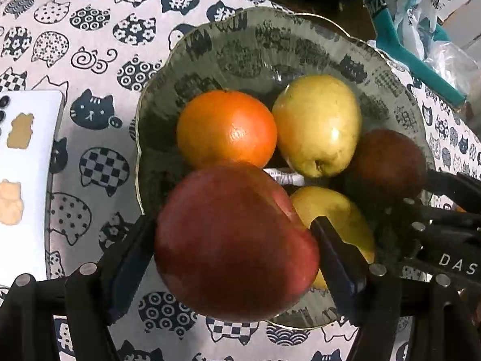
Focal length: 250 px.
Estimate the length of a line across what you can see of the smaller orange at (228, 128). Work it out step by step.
Actual size ≈ 6.3 cm
Opposite edges: (176, 129), (276, 128)
Apparent size = √((276 - 176)² + (129 - 128)²) = 100 px
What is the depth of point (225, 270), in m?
0.08
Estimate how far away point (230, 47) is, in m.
0.22
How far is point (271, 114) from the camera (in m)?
0.17
